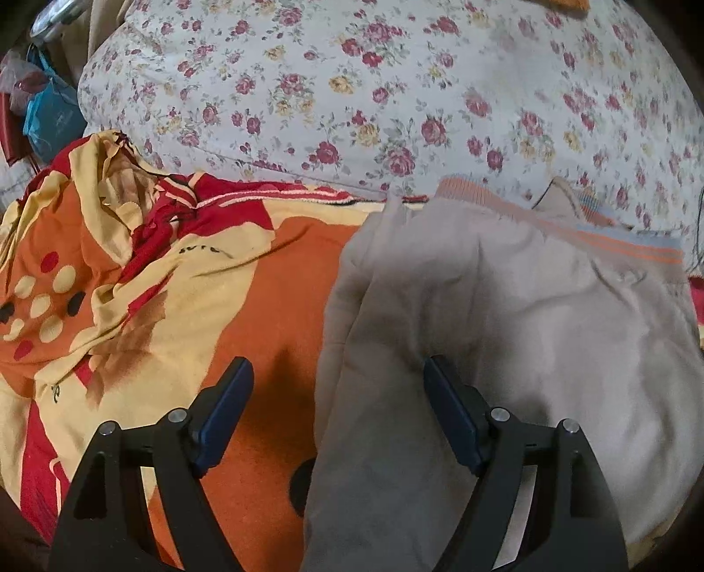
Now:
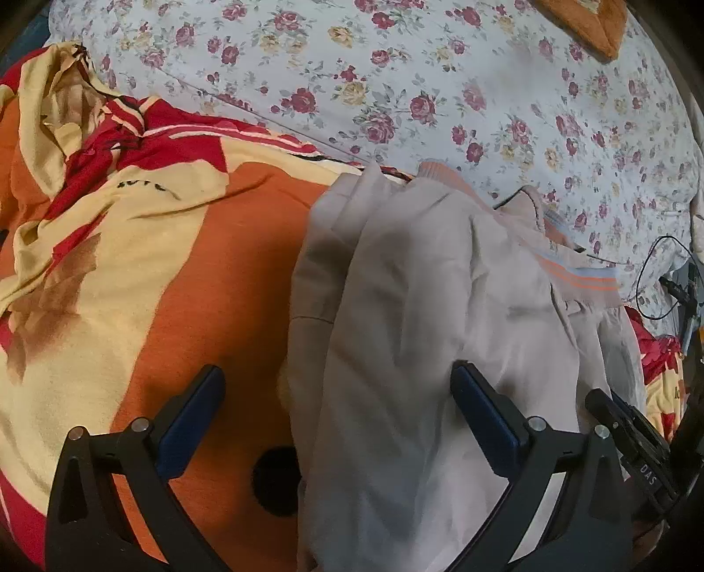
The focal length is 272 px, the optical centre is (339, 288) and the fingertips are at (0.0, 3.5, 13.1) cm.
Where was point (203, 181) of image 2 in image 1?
[252, 240]
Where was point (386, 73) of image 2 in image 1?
[390, 108]
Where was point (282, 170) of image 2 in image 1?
[319, 220]
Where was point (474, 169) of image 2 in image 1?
[499, 176]
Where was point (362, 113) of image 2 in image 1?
[381, 151]
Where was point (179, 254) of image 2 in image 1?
[236, 301]
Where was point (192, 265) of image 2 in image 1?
[247, 310]
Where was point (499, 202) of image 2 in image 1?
[535, 202]
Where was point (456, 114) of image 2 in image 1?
[466, 127]
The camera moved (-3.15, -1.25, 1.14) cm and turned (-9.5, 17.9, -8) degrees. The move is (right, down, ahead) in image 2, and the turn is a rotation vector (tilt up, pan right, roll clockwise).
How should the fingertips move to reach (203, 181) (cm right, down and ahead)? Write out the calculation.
Same point in image 1: (252, 240)
Lens distortion: too large to triangulate
Depth by eye ≈ 17.2 cm
Right of the camera ≈ -10.1 cm
Down from the camera ≈ -7.9 cm
From the fingertips = (right, down, depth) − fingertips = (-10.1, -7.9, 17.2) − (0.0, 3.5, 13.1) = (-10.1, -11.4, 4.1) cm
If I closed now, would that point be between the fingertips? no
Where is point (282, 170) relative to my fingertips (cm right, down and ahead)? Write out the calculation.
Same point in image 1: (319, 220)
Lens distortion: too large to triangulate
Depth by eye ≈ 19.7 cm
Right of the camera ≈ -4.5 cm
Down from the camera ≈ -9.3 cm
From the fingertips = (right, down, depth) − fingertips = (-4.5, -9.3, 19.7) − (0.0, 3.5, 13.1) = (-4.5, -12.8, 6.6) cm
If I closed now, would that point be between the fingertips? no
